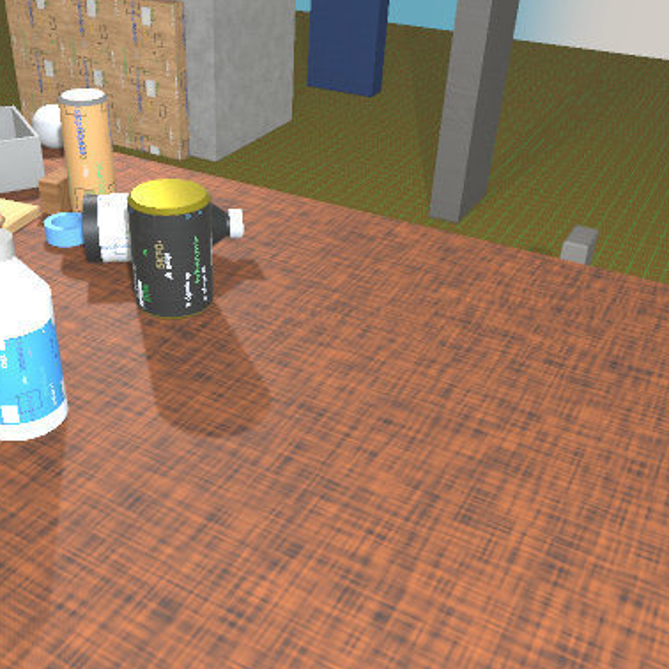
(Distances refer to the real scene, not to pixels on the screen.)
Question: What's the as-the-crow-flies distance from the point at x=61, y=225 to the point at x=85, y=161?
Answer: 74 millimetres.

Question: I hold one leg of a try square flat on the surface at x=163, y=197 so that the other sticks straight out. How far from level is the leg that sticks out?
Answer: 90°.

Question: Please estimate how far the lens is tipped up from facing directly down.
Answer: 58°.

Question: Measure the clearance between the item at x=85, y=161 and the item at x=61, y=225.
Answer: 21 millimetres.

